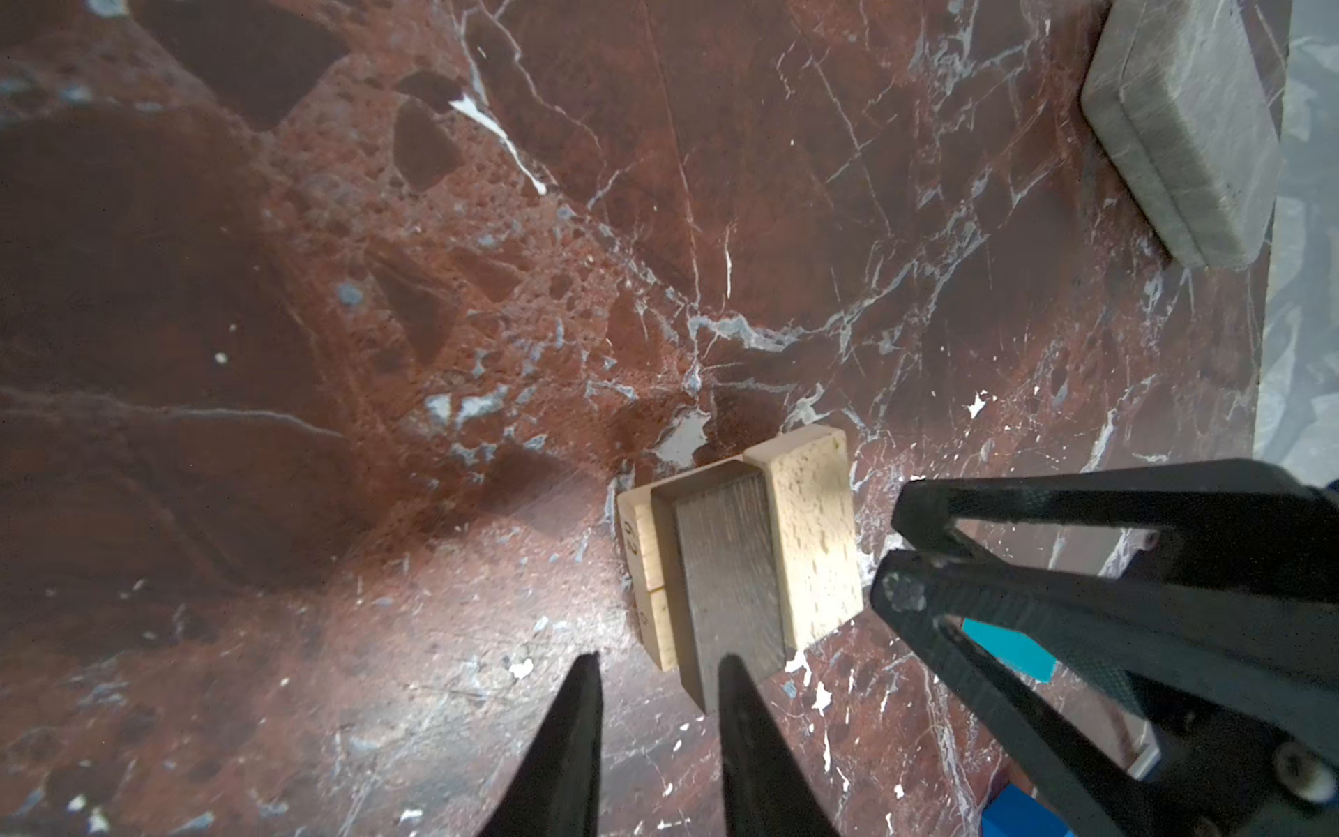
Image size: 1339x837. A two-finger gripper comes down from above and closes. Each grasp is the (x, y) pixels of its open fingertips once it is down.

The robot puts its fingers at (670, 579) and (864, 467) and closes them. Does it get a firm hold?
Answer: No

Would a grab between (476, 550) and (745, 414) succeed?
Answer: No

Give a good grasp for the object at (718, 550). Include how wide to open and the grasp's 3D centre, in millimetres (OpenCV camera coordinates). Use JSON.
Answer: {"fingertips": [[623, 437], [680, 700]], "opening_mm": 84, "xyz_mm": [-4, 45, 143]}

